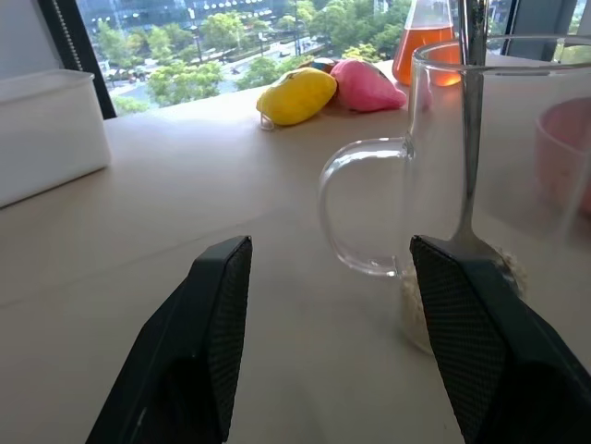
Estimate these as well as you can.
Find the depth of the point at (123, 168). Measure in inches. Approximately 14.3 inches
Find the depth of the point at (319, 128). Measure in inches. Approximately 16.2 inches
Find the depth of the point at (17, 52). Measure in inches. Approximately 22.5 inches
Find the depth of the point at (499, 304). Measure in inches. Approximately 2.6 inches
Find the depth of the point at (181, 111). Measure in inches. Approximately 20.9 inches
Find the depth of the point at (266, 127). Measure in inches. Approximately 17.0 inches
